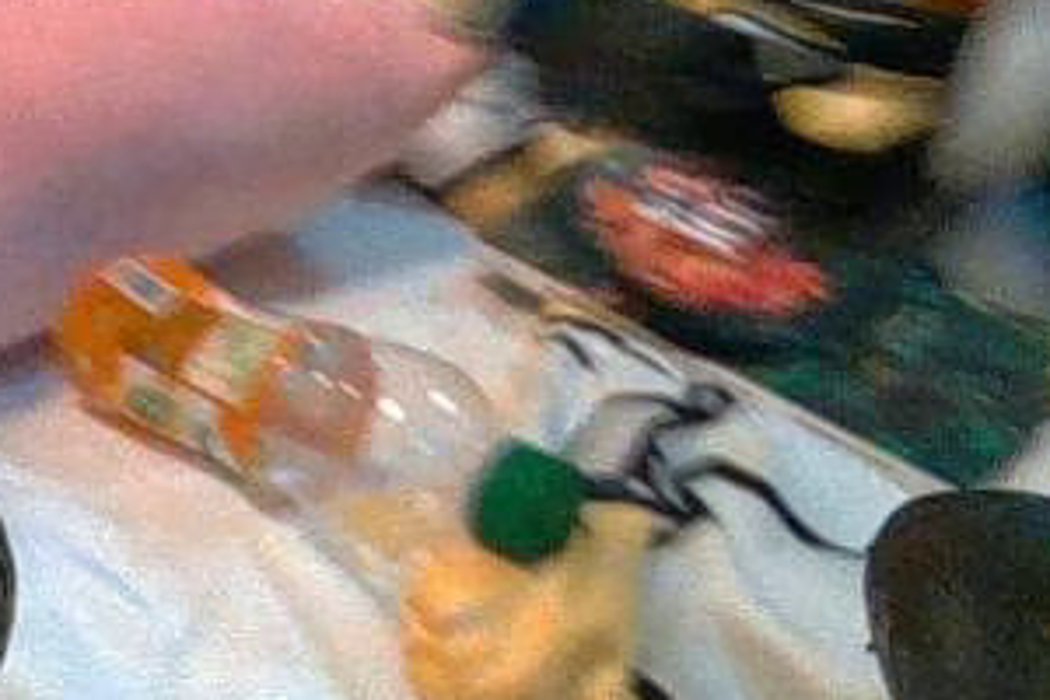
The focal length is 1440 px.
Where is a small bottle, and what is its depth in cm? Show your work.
Position in the image: (351, 432)
Edges: (262, 503), (370, 339)
Apparent size = √((370 - 262)² + (503 - 339)²) = 196 px
Physical size ≈ 6.1 cm
Depth = focal length × physical size / apparent size = 1440 × 6.1 / 196 = 44.8 cm
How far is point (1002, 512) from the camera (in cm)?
9.3
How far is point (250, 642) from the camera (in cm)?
40.0
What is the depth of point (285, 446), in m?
0.430
